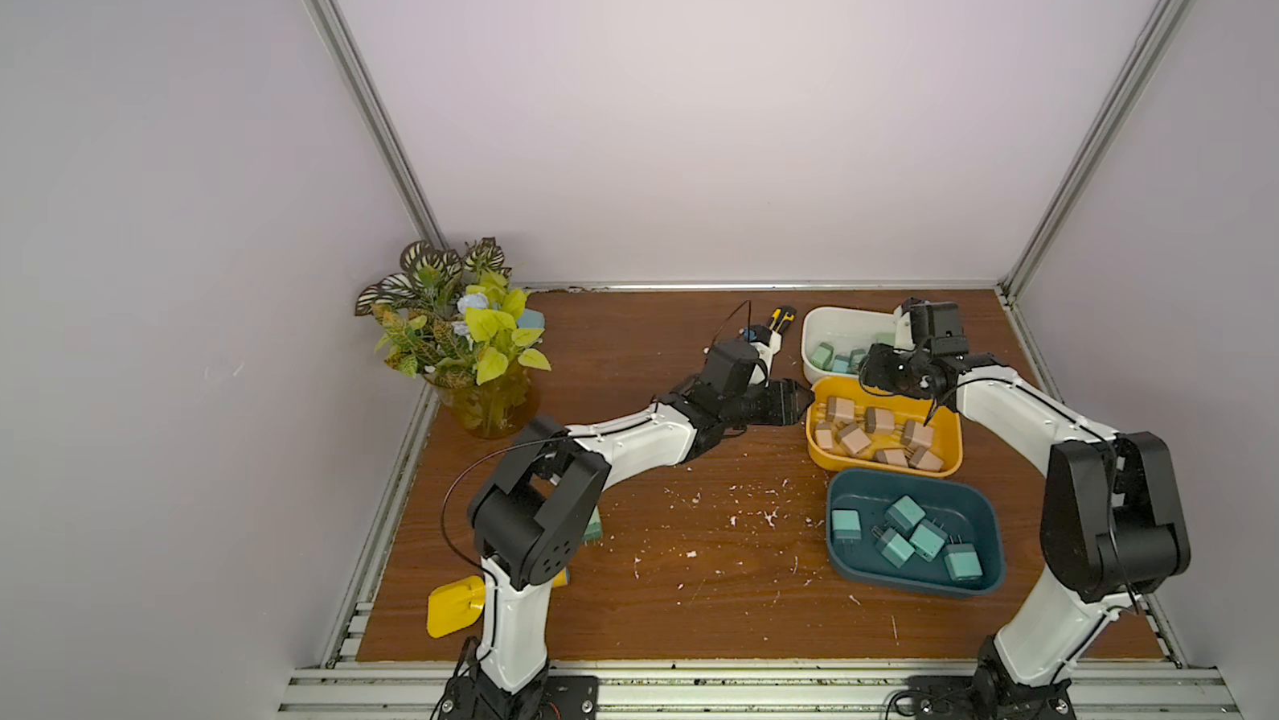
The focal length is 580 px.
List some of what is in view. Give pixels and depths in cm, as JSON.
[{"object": "teal plug", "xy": [896, 549], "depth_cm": 83.7}, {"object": "artificial plant in amber vase", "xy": [467, 333], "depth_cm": 82.1}]
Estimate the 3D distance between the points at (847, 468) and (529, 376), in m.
0.582
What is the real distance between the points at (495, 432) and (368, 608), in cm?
30.9
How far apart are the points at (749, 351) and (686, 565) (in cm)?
34.7
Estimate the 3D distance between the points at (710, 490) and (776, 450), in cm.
13.4
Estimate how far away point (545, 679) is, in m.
0.683
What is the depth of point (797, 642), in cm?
80.1
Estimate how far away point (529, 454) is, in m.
0.533
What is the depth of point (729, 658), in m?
0.787
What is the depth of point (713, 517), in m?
0.916
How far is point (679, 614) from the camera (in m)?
0.833
